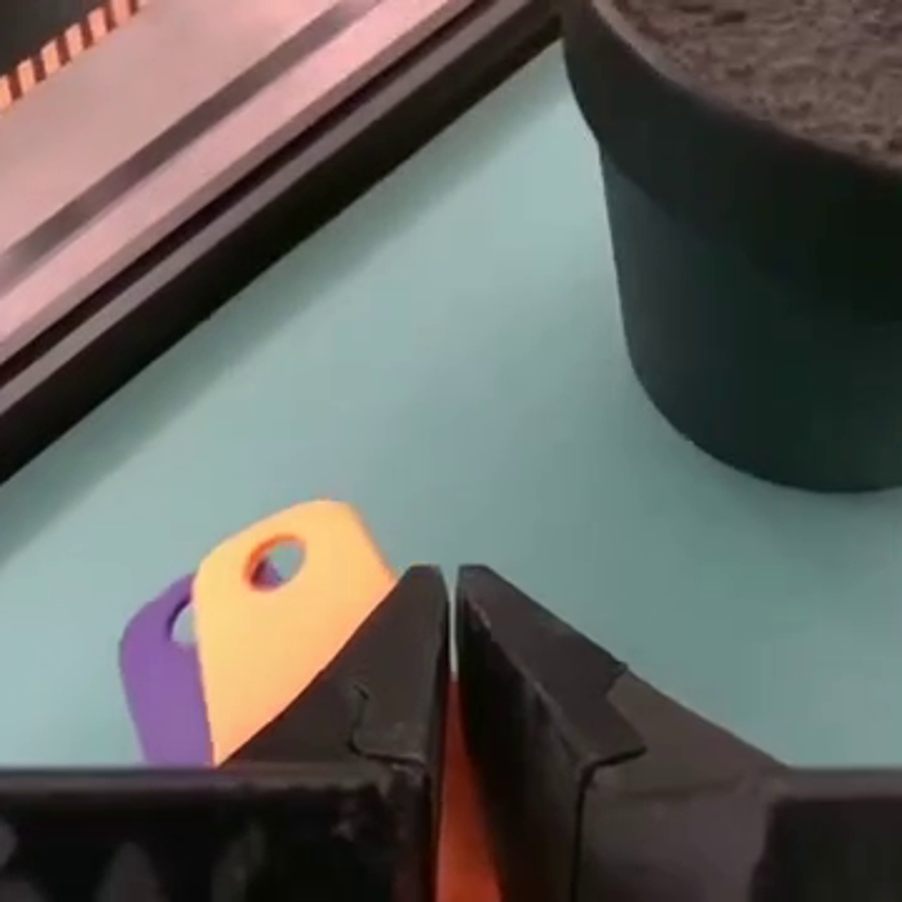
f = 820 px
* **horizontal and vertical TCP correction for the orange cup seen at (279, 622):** left by 2.4 centimetres; down by 0.7 centimetres
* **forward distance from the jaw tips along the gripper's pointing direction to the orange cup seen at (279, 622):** 0.5 centimetres
